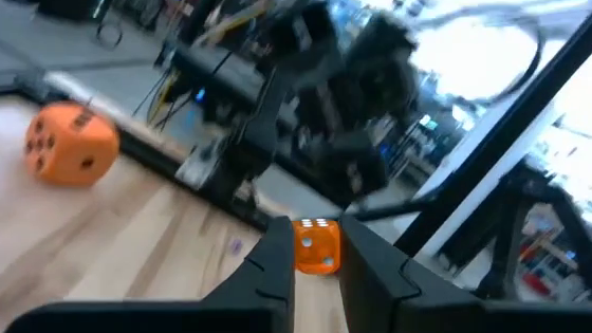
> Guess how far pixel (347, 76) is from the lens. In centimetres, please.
About 33.1cm from the camera.
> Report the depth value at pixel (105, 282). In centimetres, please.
Maybe 34.9cm.
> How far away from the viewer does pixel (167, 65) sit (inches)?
Looks like 41.0in.
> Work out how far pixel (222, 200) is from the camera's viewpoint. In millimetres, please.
Pixel (222, 200) sits about 620mm away.
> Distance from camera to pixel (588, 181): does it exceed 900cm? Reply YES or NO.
NO
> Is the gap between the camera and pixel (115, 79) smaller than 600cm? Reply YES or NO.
YES
